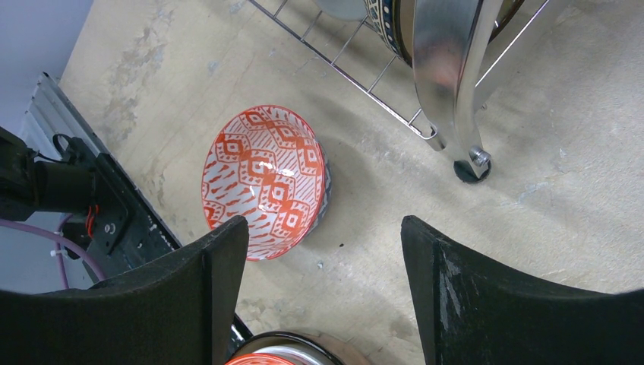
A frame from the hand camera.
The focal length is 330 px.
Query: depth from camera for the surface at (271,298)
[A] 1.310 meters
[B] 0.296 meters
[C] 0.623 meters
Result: B
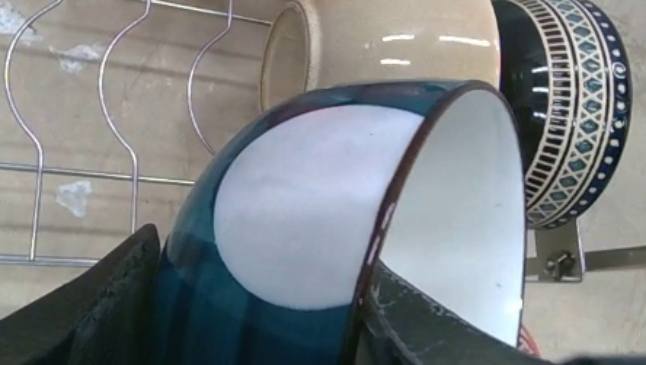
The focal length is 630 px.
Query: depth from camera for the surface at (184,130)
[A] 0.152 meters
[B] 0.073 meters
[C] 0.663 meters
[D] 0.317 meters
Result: D
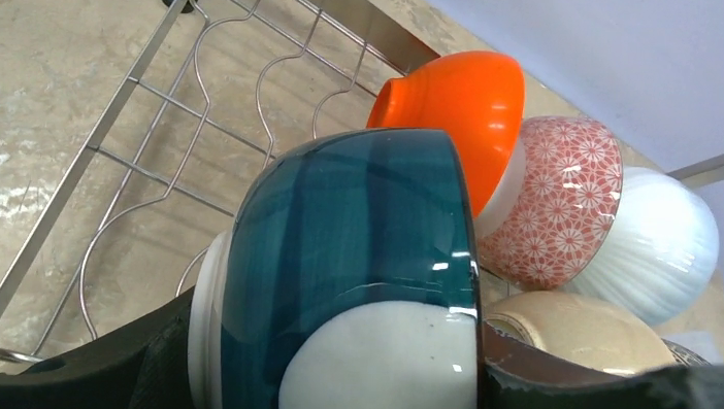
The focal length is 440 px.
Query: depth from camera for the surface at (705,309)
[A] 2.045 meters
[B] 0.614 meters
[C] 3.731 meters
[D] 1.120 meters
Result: B
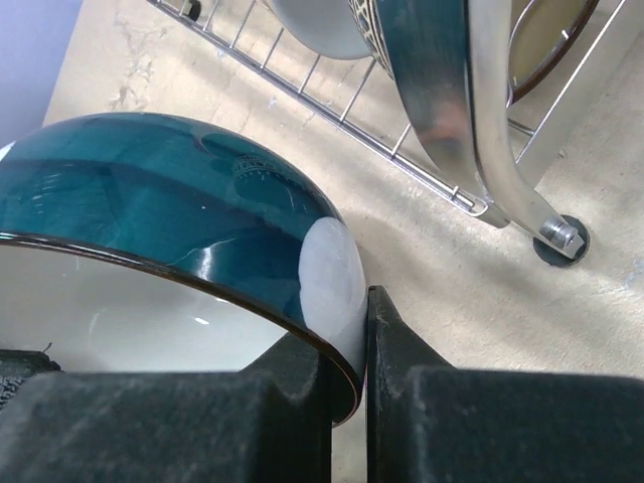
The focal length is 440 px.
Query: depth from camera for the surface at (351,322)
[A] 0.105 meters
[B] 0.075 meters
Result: A
